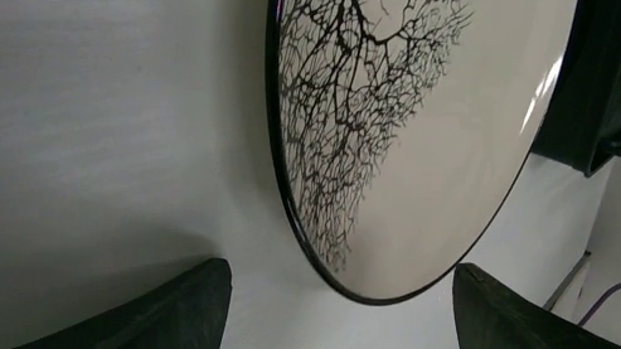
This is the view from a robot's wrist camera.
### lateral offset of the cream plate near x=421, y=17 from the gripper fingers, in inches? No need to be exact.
right by 1 in

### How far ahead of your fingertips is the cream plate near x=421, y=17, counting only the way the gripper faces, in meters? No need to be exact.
~0.09 m

